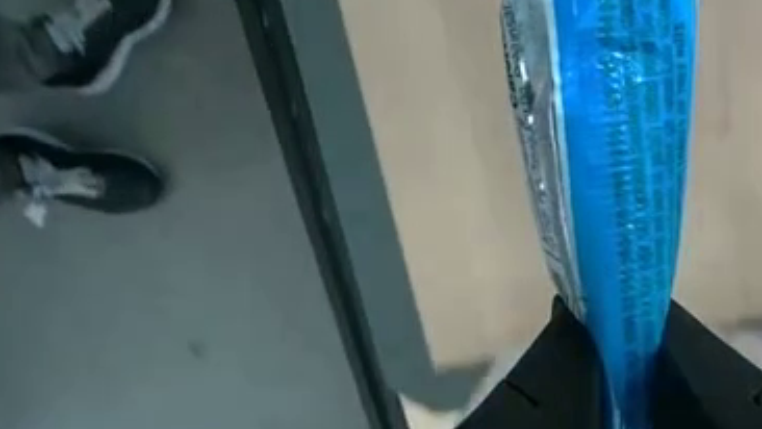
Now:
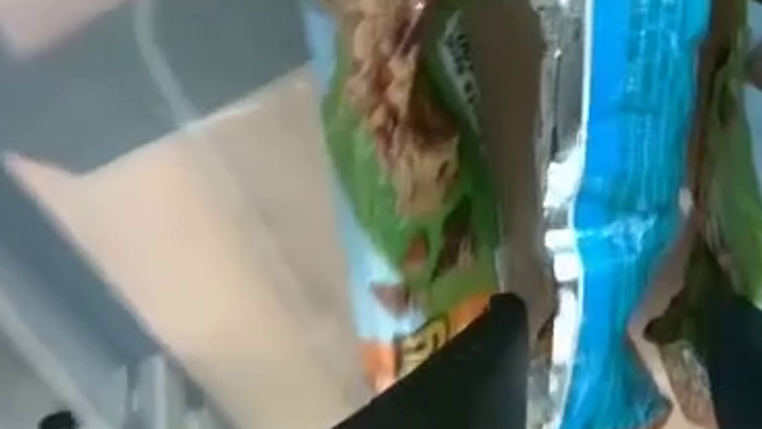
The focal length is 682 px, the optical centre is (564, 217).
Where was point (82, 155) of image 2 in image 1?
[438, 403]
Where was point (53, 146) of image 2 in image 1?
[427, 397]
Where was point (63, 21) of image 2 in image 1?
[461, 358]
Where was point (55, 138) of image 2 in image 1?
[430, 394]
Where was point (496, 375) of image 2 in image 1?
on the gripper
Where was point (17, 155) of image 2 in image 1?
[409, 396]
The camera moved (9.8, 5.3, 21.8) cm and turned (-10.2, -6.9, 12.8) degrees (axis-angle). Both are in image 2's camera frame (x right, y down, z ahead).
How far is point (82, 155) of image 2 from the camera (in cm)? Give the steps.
In image 1: (438, 403)
Lens distortion: small
With the camera's turn undone = (438, 403) rotated by (10.2, 6.9, -12.8) degrees = (553, 290)
Parallax in x = 553 - 82 = 471 px
Pixels from centre = 553 - 564 = -11 px
Depth = (focal length · move right - pixels from centre · move ahead) / parallax = (682 · 9.8 - (-11) · 21.8) / 471 = (6683.6 - (-239.8)) / 471 = 6923.4 / 471 = 14.7 cm
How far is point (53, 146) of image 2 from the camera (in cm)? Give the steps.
In image 1: (427, 397)
Lens distortion: small
With the camera's turn undone = (427, 397) rotated by (10.2, 6.9, -12.8) degrees = (541, 286)
Parallax in x = 541 - 53 = 488 px
Pixels from centre = 541 - 564 = -23 px
Depth = (focal length · move right - pixels from centre · move ahead) / parallax = (682 · 9.8 - (-23) · 21.8) / 488 = (6683.6 - (-501.4)) / 488 = 7185 / 488 = 14.7 cm
